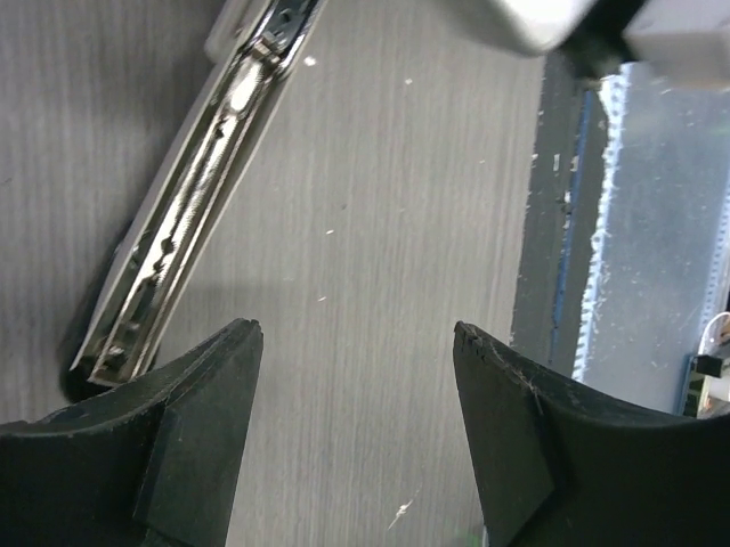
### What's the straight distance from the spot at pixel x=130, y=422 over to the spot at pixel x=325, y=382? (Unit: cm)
Approx. 18.0 cm.

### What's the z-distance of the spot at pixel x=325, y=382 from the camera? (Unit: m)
Approx. 0.243 m.

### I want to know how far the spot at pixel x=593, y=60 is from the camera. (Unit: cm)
Approx. 7.8 cm.

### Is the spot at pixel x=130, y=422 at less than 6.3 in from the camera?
Yes.

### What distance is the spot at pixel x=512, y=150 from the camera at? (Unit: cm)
Approx. 31.0 cm.

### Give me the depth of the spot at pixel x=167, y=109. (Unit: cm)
Approx. 17.3 cm.

